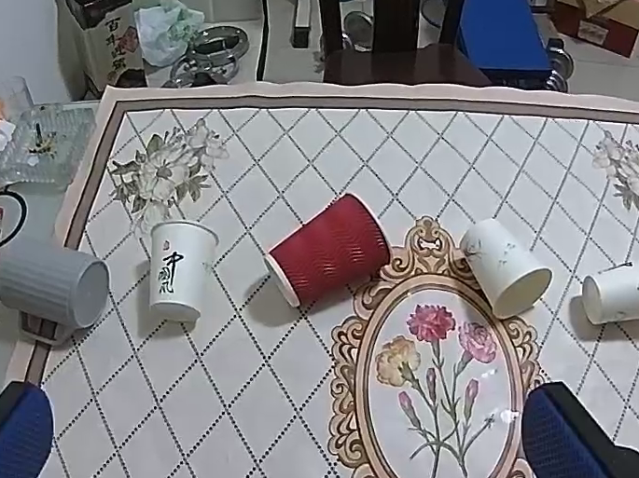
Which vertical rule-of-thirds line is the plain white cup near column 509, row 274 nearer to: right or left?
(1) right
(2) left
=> (1) right
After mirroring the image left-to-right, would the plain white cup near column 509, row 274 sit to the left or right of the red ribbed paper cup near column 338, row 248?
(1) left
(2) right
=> (1) left
